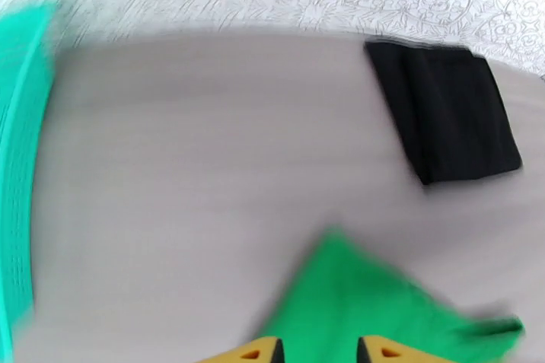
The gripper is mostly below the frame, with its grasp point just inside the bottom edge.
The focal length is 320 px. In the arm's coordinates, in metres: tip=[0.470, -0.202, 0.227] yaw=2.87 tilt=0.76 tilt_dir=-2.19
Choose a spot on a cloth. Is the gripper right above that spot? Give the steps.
Cloth: at (345, 297)
Going straight down, the gripper lands at: (241, 299)
Offset right in the picture: about 0.107 m
Offset up in the picture: about 0.002 m
Picture right, in the arm's axes = (cos(yaw), sin(yaw)) = (cos(2.87), sin(2.87)) = (-0.963, 0.268)
Picture up, in the arm's axes = (-sin(yaw), cos(yaw)) = (-0.268, -0.963)
Move = offset right * picture right + offset up * picture up = 0.107 * (-0.963, 0.268) + 0.002 * (-0.268, -0.963) = (-0.104, 0.027) m
New position = tip + move = (0.470, -0.202) + (-0.104, 0.027) = (0.366, -0.175) m
Distance to move = sqrt((-0.104)^2 + 0.027^2) = 0.107 m
Lined up (within 0.02 m)? 0.107 >= 0.02, so no
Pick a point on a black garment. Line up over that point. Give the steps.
Black garment: at (440, 91)
Going straight down, the gripper lands at: (241, 299)
Offset right in the picture: about 0.241 m
Offset up in the picture: about 0.255 m
Picture right, in the arm's axes = (cos(yaw), sin(yaw)) = (cos(2.87), sin(2.87)) = (-0.963, 0.268)
Picture up, in the arm's axes = (-sin(yaw), cos(yaw)) = (-0.268, -0.963)
Move = offset right * picture right + offset up * picture up = 0.241 * (-0.963, 0.268) + 0.255 * (-0.268, -0.963) = (-0.300, -0.181) m
New position = tip + move = (0.470, -0.202) + (-0.300, -0.181) = (0.170, -0.383) m
Distance to move = sqrt((-0.300)^2 + (-0.181)^2) = 0.350 m
Lined up before the move (within 0.02 m)? 0.350 >= 0.02, so no
